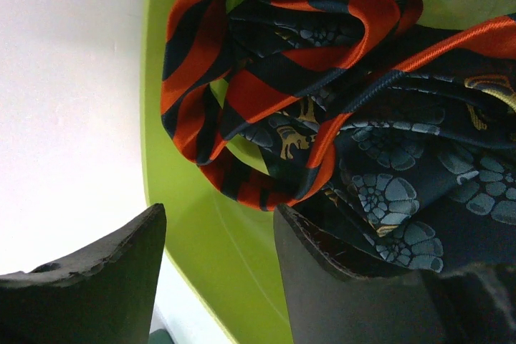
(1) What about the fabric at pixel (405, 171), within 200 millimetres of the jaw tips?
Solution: yes
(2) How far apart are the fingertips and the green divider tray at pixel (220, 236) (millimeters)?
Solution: 142 millimetres
